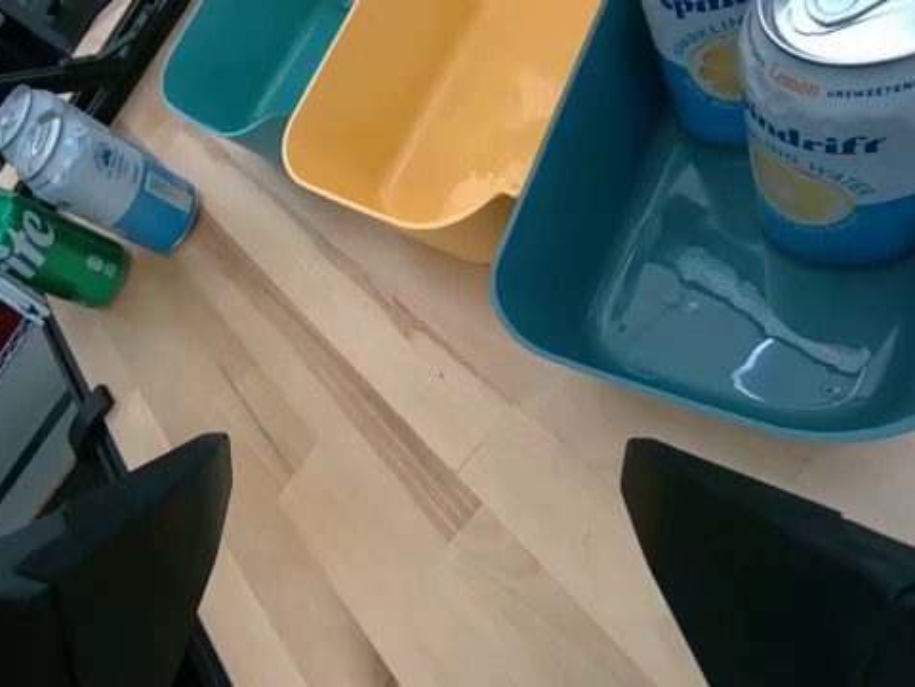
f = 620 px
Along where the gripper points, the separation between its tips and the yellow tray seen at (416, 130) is 31 cm.
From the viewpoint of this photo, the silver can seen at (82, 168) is 42 cm away.
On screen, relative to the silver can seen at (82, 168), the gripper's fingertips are lower.
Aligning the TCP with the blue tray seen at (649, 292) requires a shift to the right.
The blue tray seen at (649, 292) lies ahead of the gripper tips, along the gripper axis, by 18 cm.
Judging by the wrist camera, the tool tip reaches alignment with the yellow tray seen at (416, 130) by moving up.
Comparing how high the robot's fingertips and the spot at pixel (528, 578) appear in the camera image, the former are higher.
